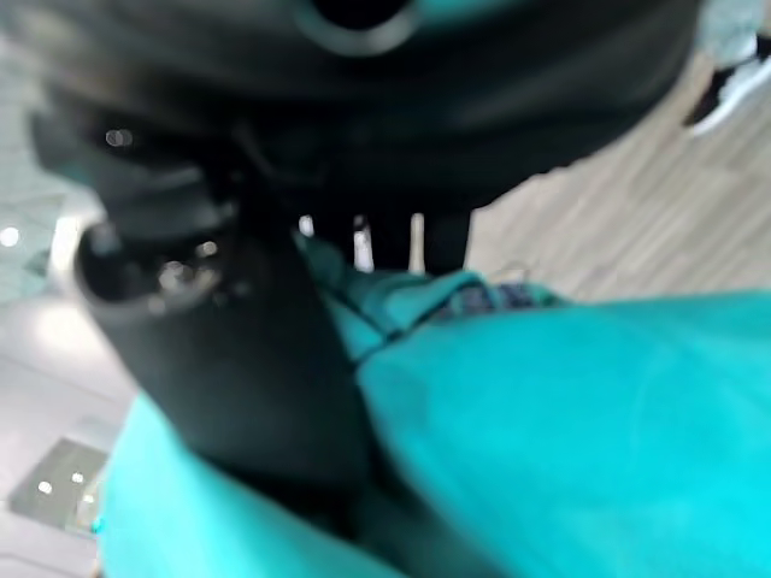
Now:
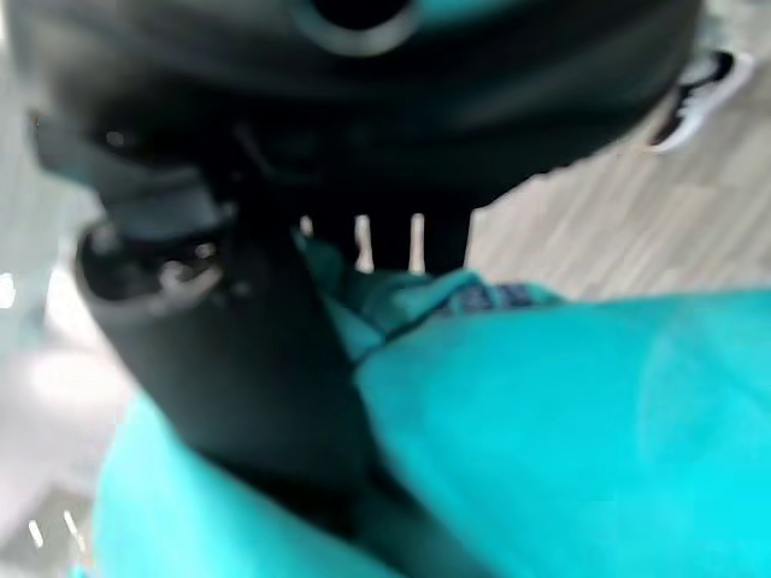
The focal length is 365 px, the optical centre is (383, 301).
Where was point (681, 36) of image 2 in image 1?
on the gripper
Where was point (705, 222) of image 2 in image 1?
[726, 207]
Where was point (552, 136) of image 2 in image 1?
on the gripper
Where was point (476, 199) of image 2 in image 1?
on the gripper
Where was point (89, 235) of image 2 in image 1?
on the gripper
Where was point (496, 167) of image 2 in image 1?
on the gripper
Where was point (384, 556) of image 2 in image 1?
on the gripper
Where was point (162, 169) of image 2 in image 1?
on the gripper
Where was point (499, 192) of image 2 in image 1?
on the gripper
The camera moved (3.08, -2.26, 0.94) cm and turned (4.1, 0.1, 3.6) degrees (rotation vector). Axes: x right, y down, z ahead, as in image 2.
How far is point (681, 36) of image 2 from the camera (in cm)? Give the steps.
In image 1: it moves with the camera, so can't triangulate
Depth ≈ 5.2 cm
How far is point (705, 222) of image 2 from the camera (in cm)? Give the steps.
In image 1: (726, 207)
Lens distortion: small
Without the rotation = (726, 207) rotated by (-4.1, -0.1, -3.6) degrees = (713, 214)
Shift in x = 713 − 705 = 8 px, too small to triangulate
Depth ≈ 89.9 cm
